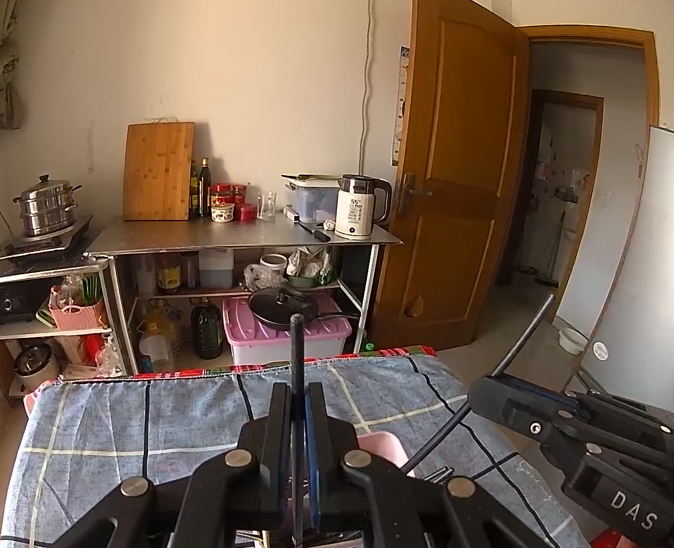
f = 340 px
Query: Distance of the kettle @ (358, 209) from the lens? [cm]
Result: About 124 cm
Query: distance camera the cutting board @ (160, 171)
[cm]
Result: About 125 cm
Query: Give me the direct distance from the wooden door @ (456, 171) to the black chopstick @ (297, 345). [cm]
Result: About 154 cm
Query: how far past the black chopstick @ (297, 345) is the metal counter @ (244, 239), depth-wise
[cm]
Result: About 107 cm
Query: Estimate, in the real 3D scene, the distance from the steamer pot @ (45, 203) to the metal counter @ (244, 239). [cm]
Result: About 80 cm
